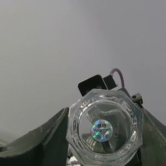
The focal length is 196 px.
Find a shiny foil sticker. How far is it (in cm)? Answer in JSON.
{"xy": [101, 128], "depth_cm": 12.8}
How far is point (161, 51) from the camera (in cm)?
64.9
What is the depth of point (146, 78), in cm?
66.9
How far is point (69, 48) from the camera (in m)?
0.65
